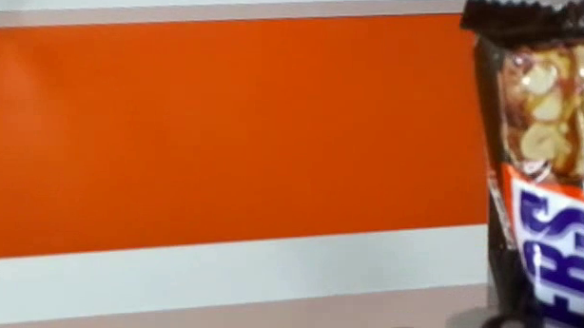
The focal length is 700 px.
Prompt: distance camera the candy bar at 552,115
Report lengths in meters.
Response: 0.134 m

Prompt: Which of the point at 144,148 and the shelf at 185,277 is at the front, depth-wise?
Response: the shelf at 185,277

Prompt: Along the viewing direction, how far away is the point at 166,261? Report lengths in meters.
Response: 0.262 m

Prompt: Less than 0.28 m between the lens and the point at 554,272? (yes/no)
Response: yes

Prompt: The point at 462,149 is how far from the camera? Report lengths in meters.
Response: 0.551 m

